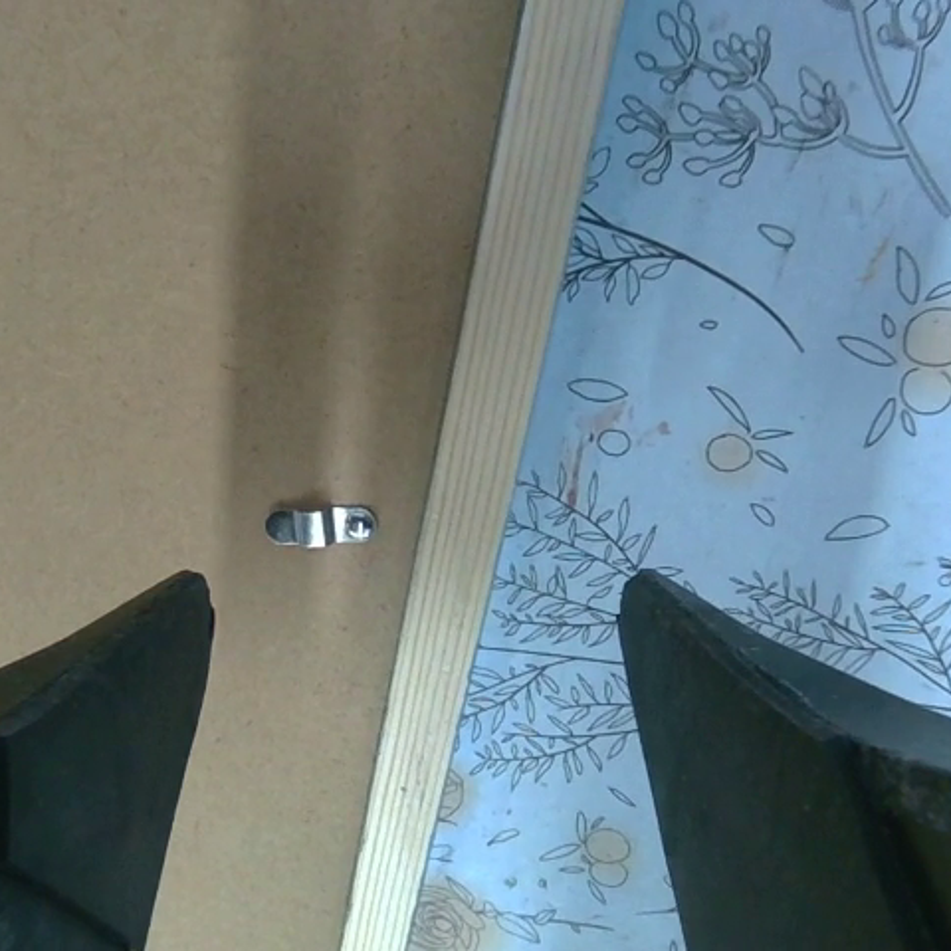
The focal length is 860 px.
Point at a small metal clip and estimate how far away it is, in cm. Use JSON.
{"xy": [343, 524], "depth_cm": 17.7}
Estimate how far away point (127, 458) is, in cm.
18.2
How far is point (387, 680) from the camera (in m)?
0.186
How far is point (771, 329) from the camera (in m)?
0.161
